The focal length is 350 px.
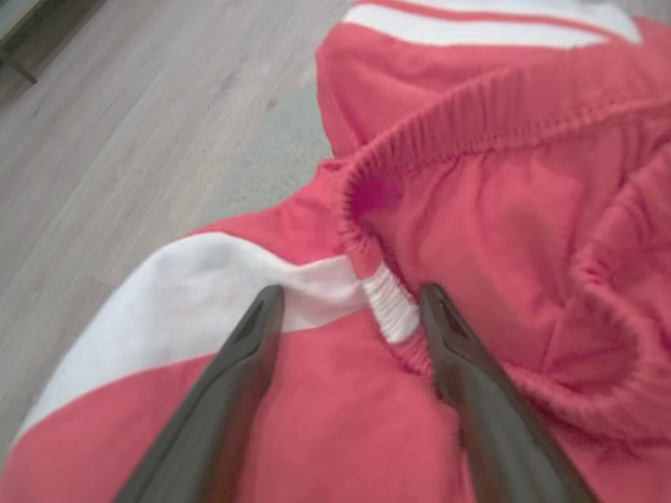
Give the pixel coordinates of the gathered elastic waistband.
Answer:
(501, 117)

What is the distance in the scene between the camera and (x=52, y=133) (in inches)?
41.27

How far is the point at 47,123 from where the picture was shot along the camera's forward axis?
1.083 metres

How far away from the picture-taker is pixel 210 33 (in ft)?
3.430

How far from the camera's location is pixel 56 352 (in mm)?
689

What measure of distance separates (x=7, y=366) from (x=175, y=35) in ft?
3.300

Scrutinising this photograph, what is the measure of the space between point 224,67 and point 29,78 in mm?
764

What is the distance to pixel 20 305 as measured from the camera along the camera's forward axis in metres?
0.780

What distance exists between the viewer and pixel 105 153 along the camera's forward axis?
0.933 m

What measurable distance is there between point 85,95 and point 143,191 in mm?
537

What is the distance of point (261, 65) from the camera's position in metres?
0.910

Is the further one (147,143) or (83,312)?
(147,143)

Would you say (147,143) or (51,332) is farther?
(147,143)

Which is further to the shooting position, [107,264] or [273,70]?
[273,70]

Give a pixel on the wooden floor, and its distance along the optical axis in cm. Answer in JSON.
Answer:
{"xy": [39, 172], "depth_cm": 98.0}

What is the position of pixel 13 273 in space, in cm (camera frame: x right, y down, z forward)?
(-77.0, 5.3, 83.2)

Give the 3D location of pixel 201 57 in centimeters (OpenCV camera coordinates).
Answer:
(-37.5, -54.6, 100.3)

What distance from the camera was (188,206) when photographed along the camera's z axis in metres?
0.764

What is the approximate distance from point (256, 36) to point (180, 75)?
9.34 inches
